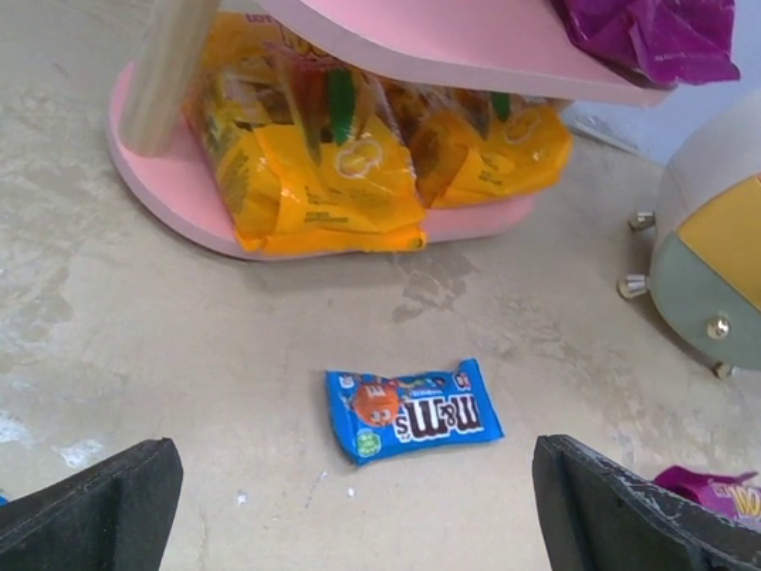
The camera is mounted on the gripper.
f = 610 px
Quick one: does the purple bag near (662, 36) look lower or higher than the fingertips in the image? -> The purple bag near (662, 36) is higher in the image.
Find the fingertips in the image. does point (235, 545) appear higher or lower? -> In the image, point (235, 545) appears lower than the fingertips.
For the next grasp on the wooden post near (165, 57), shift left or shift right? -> Left, that's it.
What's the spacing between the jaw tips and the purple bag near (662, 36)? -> I'd put it at 37.0 centimeters.
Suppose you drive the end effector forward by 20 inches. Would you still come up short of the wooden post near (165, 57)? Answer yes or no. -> No.
